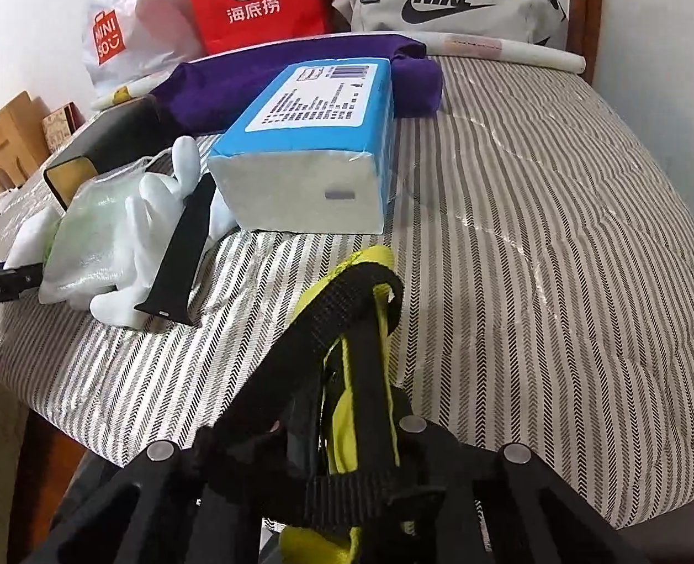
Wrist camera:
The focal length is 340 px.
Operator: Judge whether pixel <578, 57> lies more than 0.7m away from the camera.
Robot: no
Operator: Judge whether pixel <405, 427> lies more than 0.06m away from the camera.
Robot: yes
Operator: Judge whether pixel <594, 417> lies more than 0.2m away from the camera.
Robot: no
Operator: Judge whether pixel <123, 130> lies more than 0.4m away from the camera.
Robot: no
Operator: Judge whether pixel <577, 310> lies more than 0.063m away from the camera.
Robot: yes
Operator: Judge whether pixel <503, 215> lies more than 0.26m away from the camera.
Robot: no
